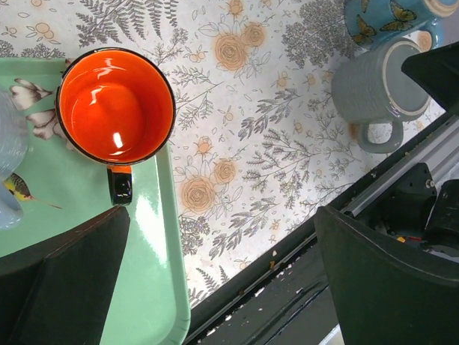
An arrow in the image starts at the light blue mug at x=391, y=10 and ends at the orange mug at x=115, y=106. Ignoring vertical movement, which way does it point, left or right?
left

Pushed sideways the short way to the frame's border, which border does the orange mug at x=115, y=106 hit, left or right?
left

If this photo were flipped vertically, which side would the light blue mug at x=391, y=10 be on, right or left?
right

